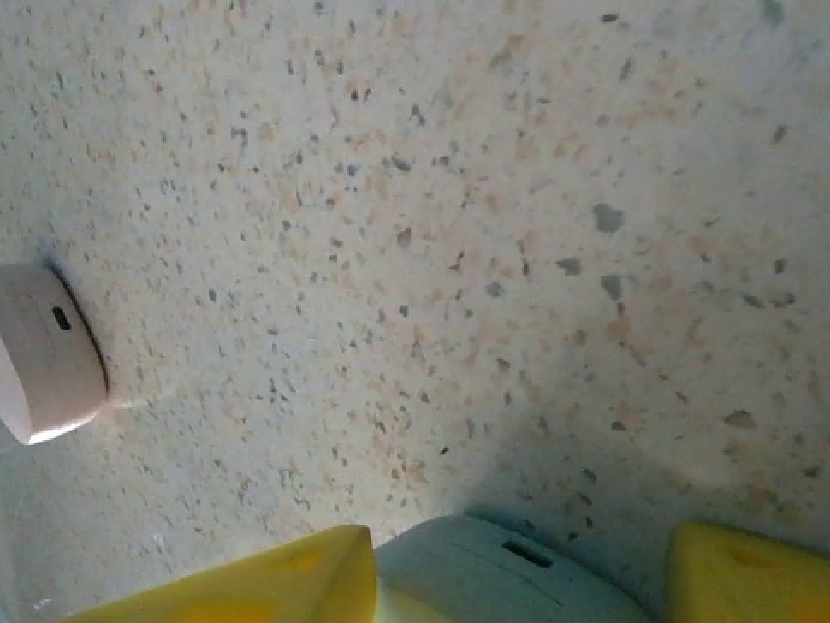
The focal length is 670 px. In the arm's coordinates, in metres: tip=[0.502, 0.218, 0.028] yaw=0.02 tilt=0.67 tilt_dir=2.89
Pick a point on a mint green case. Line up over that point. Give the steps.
Mint green case: at (509, 611)
Spot straight below the gripper: (572, 514)
Error right in the image ≈ 0.001 m
Error up in the image ≈ -0.007 m
Image right, in the arm's axes = (cos(yaw), sin(yaw)) = (cos(0.02), sin(0.02)) = (1.000, 0.020)
Image up, in the arm's axes = (-sin(yaw), cos(yaw)) = (-0.020, 1.000)
Move = error right × image right + error up × image up = 0.001 × (1.000, 0.020) + (-0.007) × (-0.020, 1.000) = (0.001, -0.007) m
New position = tip + move = (0.502, 0.218) + (0.001, -0.007) = (0.503, 0.211) m
Distance to move = √(0.001² + (-0.007)²) = 0.007 m
Already lined up (within 0.02 m)? 0.007 < 0.02, so yes
